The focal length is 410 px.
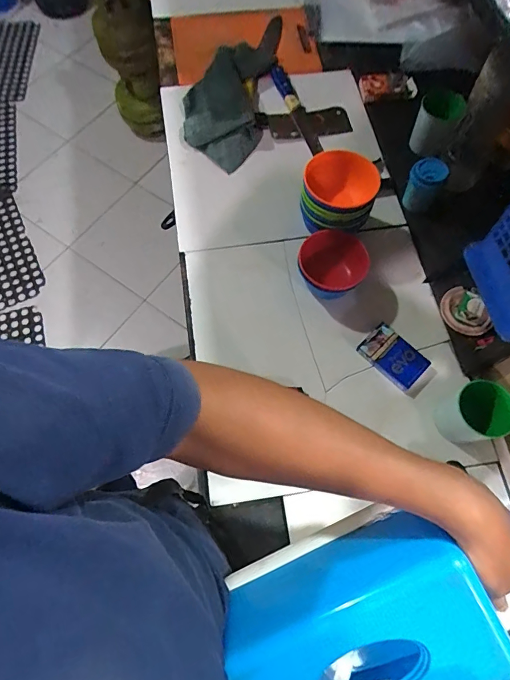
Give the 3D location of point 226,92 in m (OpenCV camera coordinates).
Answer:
(-0.055, -0.473, 0.787)

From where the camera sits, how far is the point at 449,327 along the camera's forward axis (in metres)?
0.642

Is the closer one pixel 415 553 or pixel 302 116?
pixel 415 553

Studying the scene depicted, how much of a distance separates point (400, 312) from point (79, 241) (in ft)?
4.823

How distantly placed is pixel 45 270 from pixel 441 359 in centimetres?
160.3

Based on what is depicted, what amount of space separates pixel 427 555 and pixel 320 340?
1.238 ft

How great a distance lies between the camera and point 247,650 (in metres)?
0.301

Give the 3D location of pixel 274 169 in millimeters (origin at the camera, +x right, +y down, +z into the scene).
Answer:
(36, -315, 760)

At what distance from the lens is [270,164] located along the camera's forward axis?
766 mm

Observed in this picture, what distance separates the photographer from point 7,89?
203.1 cm

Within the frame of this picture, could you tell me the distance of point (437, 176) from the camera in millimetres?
665

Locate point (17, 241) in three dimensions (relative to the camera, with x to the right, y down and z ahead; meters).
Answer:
(-0.998, -0.416, 1.731)

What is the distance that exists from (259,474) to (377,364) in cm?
36.5

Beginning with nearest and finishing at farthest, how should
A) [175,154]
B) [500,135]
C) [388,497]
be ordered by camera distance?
[388,497] → [500,135] → [175,154]

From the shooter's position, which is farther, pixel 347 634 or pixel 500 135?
pixel 500 135

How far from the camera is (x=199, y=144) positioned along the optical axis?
760mm

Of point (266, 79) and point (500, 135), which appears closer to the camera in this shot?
point (500, 135)

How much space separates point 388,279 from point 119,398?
545mm

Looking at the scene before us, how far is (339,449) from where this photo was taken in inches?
11.01

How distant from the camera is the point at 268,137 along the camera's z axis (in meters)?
0.780

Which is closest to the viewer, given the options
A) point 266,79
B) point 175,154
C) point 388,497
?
point 388,497

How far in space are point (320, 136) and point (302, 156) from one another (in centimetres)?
8.2

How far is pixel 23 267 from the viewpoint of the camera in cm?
170.8
